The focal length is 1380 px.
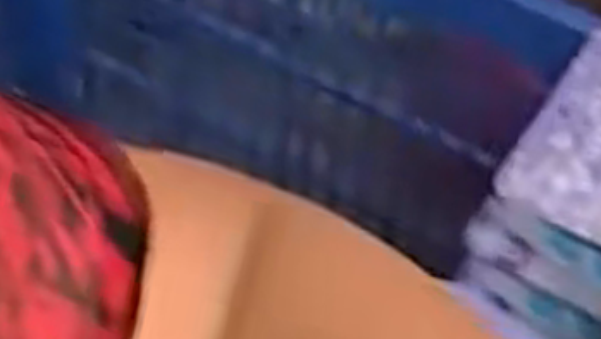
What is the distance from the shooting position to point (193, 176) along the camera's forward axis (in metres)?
0.36

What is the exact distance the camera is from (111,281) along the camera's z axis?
0.971 feet

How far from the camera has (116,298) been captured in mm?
296

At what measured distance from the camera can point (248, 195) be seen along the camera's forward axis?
36.2cm

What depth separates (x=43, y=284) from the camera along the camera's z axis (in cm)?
28.5

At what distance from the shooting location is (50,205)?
29.3 centimetres

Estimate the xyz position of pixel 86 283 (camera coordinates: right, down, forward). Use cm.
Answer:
(-4.5, 2.4, 29.3)

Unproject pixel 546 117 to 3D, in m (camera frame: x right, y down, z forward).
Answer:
(0.161, -0.034, 0.902)

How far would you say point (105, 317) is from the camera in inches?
11.64

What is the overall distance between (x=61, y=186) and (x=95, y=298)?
26 mm

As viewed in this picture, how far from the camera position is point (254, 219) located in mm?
357

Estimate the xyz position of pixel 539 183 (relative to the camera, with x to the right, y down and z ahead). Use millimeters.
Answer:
(150, 9, 866)

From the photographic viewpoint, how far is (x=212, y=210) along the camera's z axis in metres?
0.36

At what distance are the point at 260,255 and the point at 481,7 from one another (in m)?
0.71
